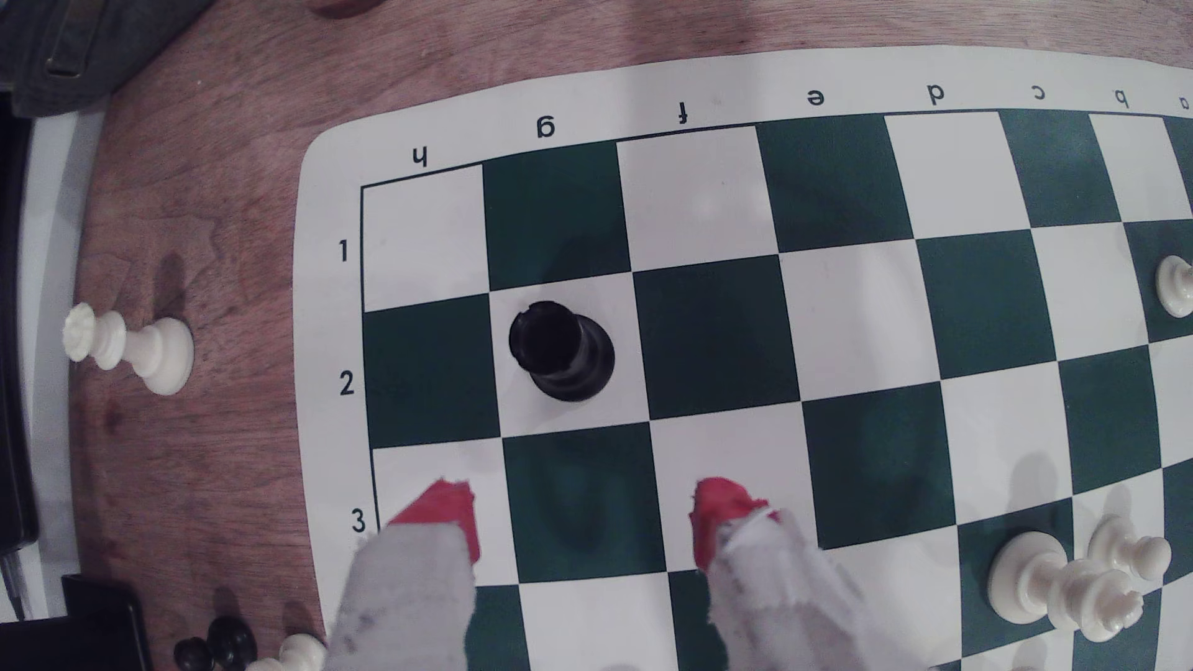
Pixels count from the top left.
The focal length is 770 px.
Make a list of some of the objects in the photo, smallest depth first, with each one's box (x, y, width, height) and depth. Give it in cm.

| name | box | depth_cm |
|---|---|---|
| white chess piece | [987, 532, 156, 110] | 15.3 |
| black chess piece | [509, 301, 106, 100] | 15.6 |
| white chess piece | [1087, 515, 85, 66] | 15.6 |
| green and white chessboard | [294, 47, 899, 624] | 18.3 |
| white chess piece | [63, 303, 131, 92] | 19.2 |

